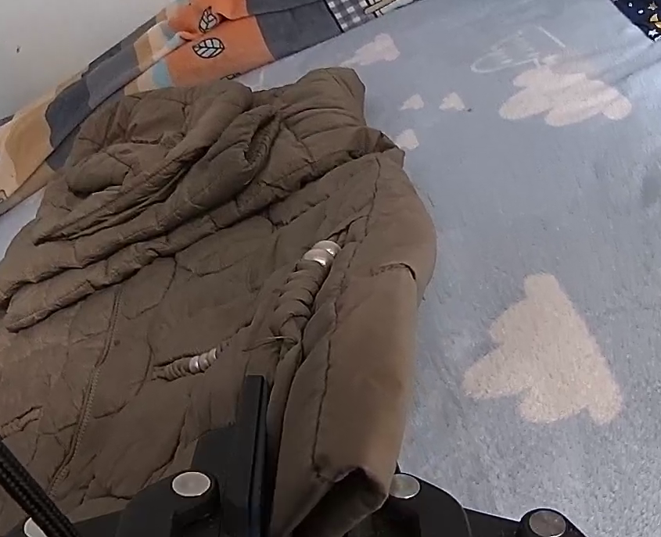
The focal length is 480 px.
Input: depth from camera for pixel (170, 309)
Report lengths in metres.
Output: Approximately 0.351 metres
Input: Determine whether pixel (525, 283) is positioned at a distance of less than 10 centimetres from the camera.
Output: No
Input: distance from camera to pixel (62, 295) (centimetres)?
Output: Approximately 40.7 centimetres
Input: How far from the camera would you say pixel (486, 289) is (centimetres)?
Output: Approximately 29.4 centimetres
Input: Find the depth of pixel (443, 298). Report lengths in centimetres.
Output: Approximately 30.4 centimetres
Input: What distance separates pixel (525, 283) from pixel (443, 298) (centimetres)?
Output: Approximately 5.4 centimetres
